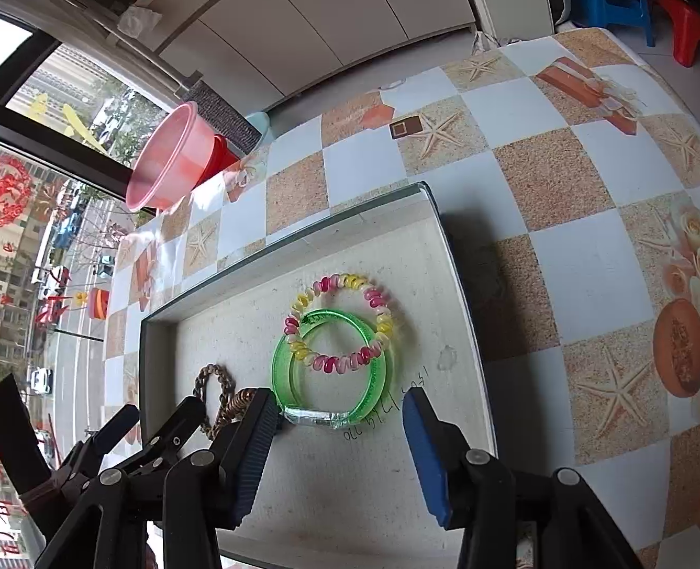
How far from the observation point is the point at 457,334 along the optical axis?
168 millimetres

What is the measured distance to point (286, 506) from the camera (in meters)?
0.180

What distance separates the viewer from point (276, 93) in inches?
46.91

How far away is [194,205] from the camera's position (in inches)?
13.90

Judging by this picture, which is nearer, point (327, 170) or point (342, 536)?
point (342, 536)

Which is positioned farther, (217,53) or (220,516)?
(217,53)

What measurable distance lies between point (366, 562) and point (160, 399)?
0.790 ft

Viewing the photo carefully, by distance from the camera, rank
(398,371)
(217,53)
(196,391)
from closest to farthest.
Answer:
(398,371), (196,391), (217,53)

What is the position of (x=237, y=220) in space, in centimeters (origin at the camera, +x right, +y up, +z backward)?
(-10.8, 6.4, -29.6)

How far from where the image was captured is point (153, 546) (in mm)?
229

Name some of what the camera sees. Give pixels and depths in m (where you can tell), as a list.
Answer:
- shallow white tray [295,244]: 0.209 m
- copper coil tie [242,398]
- brown braided bracelet [213,377]
- pink basin [164,157]
- pink-and-yellow coil tie [342,364]
- green bangle [281,367]

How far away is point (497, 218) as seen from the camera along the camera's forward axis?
0.178 m

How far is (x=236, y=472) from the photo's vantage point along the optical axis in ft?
0.227

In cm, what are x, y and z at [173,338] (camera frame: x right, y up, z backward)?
(-18.2, -5.3, -29.3)

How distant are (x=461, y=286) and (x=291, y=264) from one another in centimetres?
12.7

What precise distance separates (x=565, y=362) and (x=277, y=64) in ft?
4.469

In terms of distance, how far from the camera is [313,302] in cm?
21.5
